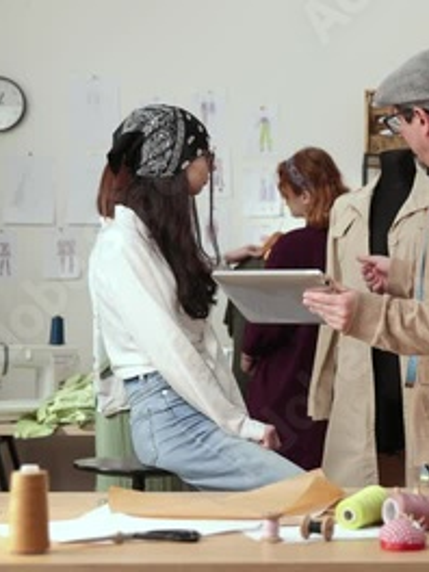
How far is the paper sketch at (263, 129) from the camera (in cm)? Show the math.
Opposite edges: (262, 104), (262, 154)
True size ≈ 21.6 cm
Size in the image = 154 − 104 = 50 px
Focal length ≈ 1370 px
Depth = focal length × true size ÷ size in the image = 1370 × 21.6 ÷ 50 = 591.8 cm
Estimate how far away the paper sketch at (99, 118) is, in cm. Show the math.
Opposite edges: (95, 74), (95, 151)
True size ≈ 32.6 cm
Size in the image = 151 − 74 = 77 px
Depth = focal length × true size ÷ size in the image = 1370 × 32.6 ÷ 77 = 580.0 cm
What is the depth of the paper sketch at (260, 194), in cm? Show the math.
Opposite edges: (263, 167), (263, 216)
True size ≈ 21.1 cm
Size in the image = 216 − 167 = 49 px
Depth = focal length × true size ÷ size in the image = 1370 × 21.1 ÷ 49 = 589.9 cm
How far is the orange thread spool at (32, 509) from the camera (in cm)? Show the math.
Opposite edges: (28, 464), (29, 555)
True size ≈ 13.9 cm
Size in the image = √((29 − 28)² + (555 − 464)²) = 91 px
Depth = focal length × true size ÷ size in the image = 1370 × 13.9 ÷ 91 = 209.3 cm
